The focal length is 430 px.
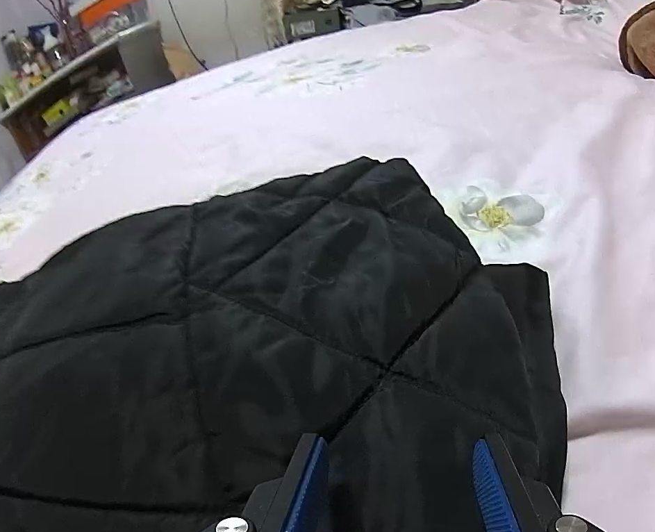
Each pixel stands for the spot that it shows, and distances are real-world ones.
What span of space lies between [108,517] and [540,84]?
628 mm

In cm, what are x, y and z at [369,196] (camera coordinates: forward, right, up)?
(23.4, 2.3, 3.9)

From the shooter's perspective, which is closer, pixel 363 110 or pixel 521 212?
pixel 521 212

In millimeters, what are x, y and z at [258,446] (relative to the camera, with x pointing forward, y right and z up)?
(145, -27, -65)

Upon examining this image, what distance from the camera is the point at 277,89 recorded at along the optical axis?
724mm

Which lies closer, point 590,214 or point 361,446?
point 361,446

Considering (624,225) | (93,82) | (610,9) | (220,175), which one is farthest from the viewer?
(93,82)

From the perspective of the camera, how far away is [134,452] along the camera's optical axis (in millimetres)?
147

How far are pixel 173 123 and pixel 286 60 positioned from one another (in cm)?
30.8

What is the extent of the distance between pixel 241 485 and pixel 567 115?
0.48m

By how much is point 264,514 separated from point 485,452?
0.06 metres

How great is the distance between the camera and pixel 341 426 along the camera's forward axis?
0.15m

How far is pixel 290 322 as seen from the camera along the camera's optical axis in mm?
179

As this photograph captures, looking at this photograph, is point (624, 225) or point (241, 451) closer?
point (241, 451)

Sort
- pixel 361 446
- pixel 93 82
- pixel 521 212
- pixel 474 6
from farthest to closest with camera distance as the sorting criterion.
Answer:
pixel 93 82, pixel 474 6, pixel 521 212, pixel 361 446

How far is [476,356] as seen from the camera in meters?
0.16

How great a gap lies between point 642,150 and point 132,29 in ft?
5.96

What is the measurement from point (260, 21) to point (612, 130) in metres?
1.82

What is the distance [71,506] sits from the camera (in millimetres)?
133

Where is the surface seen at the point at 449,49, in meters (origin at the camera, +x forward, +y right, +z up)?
(0.692, 0.203, 0.406)

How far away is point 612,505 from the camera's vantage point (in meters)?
0.14

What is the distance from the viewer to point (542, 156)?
0.36m

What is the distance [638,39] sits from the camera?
48.4 centimetres
